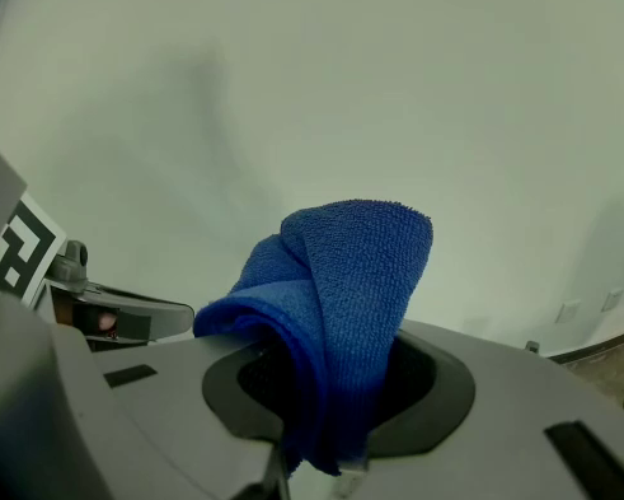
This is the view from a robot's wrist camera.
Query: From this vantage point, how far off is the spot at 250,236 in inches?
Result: 28.5 in
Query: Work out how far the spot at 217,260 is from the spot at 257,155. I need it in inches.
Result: 17.0 in
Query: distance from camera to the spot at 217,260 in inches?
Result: 29.7 in
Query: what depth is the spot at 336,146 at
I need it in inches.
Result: 18.4 in
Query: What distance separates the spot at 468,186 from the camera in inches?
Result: 14.1 in
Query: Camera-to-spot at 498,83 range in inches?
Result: 8.2 in
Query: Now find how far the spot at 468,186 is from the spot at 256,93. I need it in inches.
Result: 26.4 in
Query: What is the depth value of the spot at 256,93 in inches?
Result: 19.0 in
